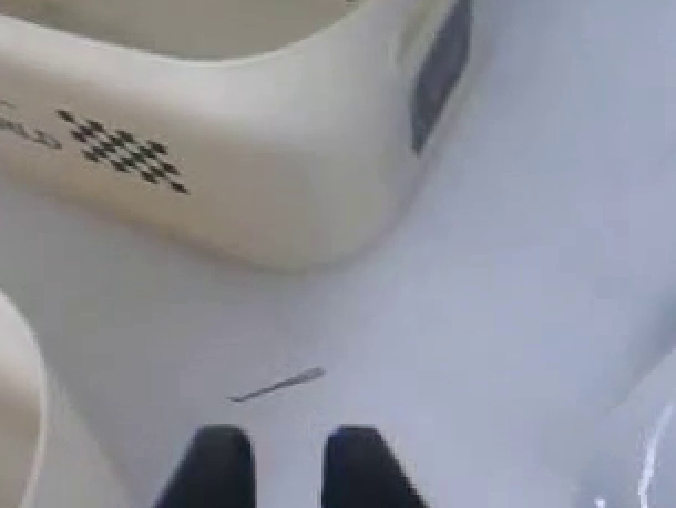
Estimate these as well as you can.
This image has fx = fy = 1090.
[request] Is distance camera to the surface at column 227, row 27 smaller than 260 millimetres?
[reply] no
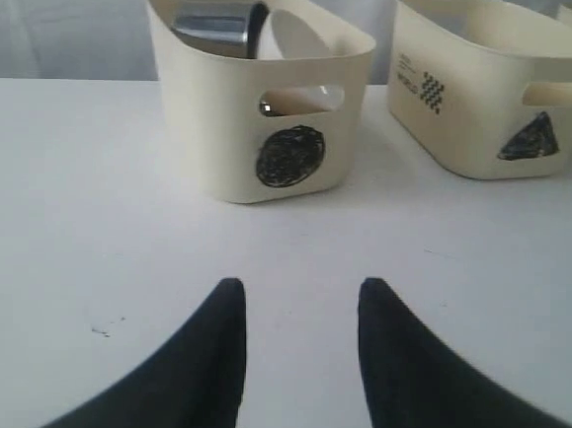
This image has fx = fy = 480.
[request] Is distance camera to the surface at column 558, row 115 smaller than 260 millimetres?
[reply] no
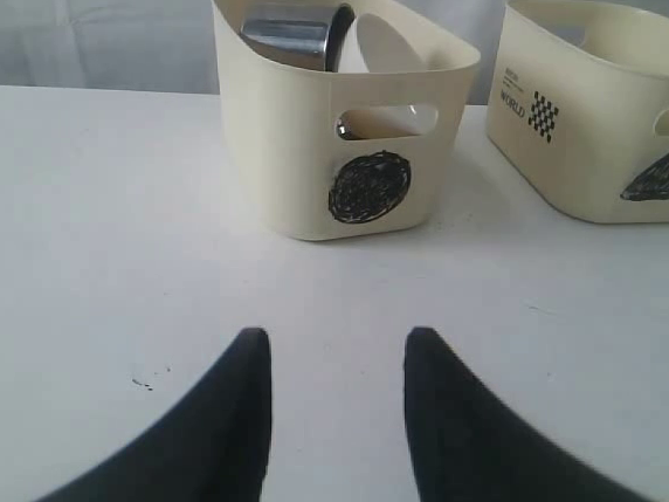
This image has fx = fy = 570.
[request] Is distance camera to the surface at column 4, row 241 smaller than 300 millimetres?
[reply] no
